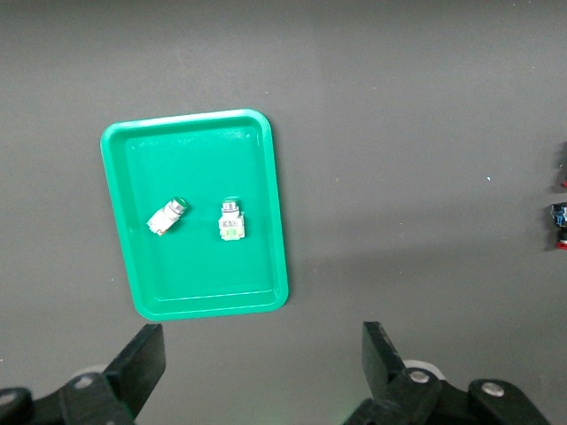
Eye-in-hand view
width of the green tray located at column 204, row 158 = 26.3 centimetres
